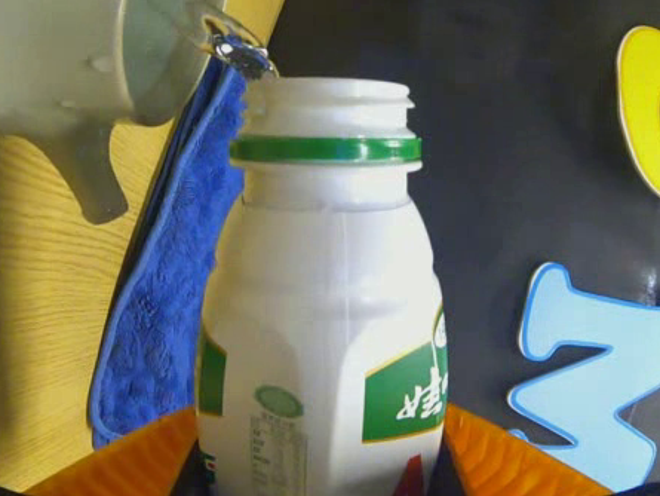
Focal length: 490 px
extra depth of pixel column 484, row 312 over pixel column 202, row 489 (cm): 37
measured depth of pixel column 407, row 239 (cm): 9
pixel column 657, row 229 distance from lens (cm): 49
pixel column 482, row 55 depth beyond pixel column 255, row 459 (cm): 41
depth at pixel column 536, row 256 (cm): 48
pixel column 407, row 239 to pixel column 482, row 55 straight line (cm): 51
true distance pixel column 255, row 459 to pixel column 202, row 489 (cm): 3
